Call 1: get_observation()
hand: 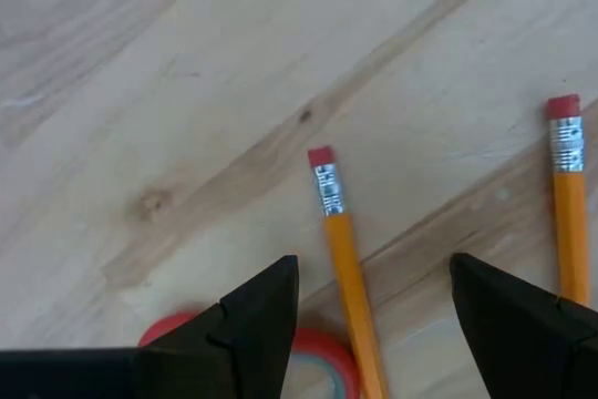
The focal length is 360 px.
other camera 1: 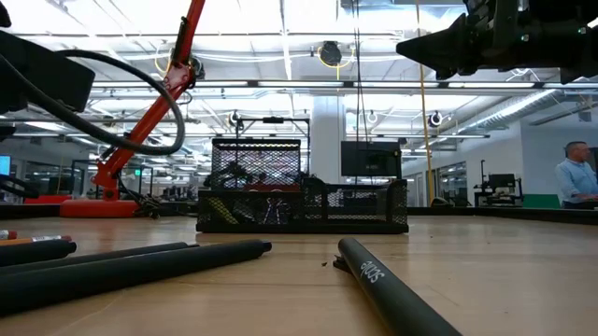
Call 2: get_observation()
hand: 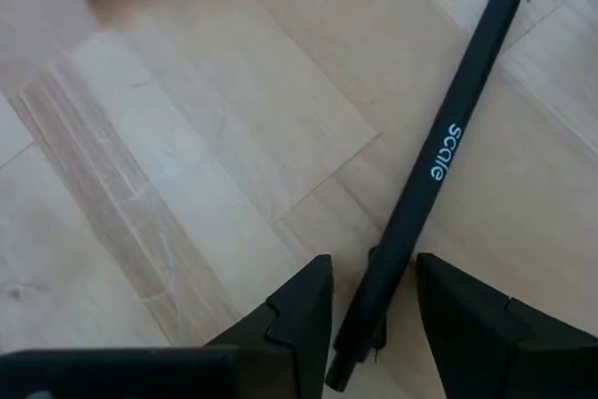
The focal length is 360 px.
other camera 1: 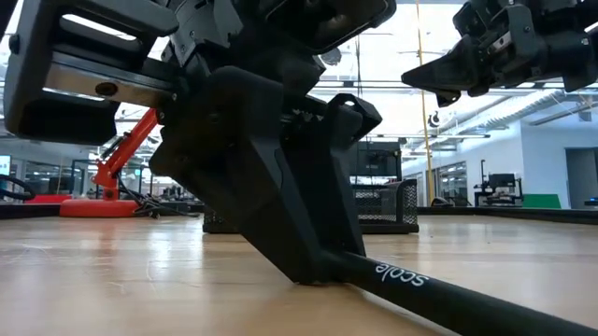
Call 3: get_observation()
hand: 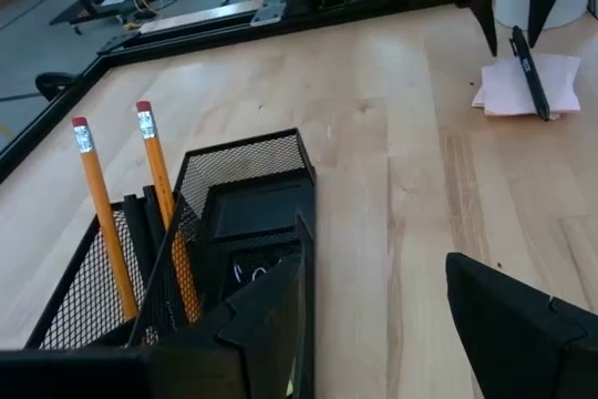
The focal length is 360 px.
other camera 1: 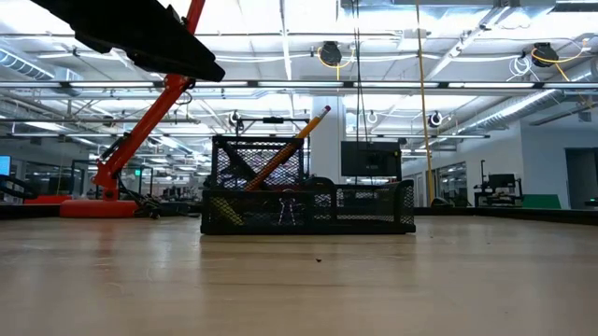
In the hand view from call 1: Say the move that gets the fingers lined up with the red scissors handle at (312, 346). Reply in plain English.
The horizontal and vertical correction to target the red scissors handle at (312, 346) is 1.8 cm left and 2.5 cm down.
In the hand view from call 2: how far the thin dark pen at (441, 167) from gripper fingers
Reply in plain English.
The gap between the jaw tips and the thin dark pen at (441, 167) is about 3.6 cm.
